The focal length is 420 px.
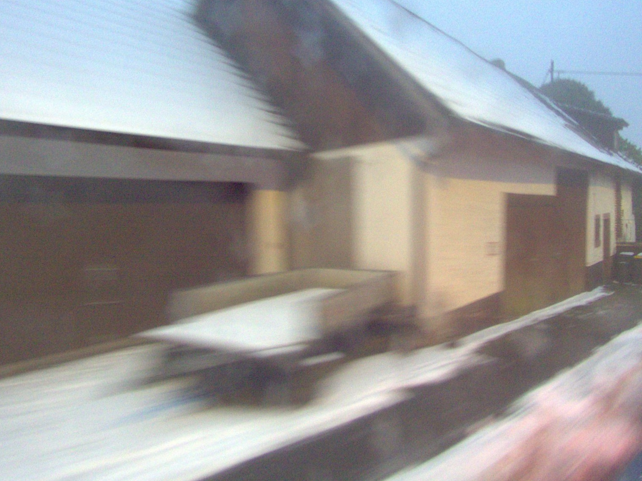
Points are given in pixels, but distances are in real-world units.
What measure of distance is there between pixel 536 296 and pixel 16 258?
8.73m

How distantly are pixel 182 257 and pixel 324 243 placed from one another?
7.31 ft

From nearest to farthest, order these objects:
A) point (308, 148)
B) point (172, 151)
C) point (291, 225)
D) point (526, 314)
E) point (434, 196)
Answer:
1. point (434, 196)
2. point (172, 151)
3. point (308, 148)
4. point (291, 225)
5. point (526, 314)

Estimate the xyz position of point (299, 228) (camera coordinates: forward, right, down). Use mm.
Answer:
(7346, -370, -207)

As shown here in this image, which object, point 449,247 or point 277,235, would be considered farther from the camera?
point 277,235

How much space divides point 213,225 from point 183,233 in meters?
0.53

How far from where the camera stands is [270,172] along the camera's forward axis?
725cm

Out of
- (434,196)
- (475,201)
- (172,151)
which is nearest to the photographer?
(434,196)

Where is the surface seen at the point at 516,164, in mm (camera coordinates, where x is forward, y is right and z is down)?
(7430, 3456, -1285)

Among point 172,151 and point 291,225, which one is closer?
point 172,151

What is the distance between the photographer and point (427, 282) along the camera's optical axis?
565 cm

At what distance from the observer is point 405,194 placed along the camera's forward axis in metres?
5.81

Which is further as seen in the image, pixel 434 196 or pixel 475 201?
pixel 475 201

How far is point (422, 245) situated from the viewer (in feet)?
18.6

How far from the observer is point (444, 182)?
567cm

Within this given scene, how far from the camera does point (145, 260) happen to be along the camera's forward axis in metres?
5.95

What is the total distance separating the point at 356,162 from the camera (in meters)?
6.38

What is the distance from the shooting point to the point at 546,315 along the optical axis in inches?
316

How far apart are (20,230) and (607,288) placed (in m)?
14.3

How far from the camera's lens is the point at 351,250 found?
6533 millimetres

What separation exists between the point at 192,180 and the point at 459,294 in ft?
14.1

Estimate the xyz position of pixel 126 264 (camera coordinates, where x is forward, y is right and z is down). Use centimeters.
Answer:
(573, -266, 32)

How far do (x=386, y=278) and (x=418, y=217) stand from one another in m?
0.96
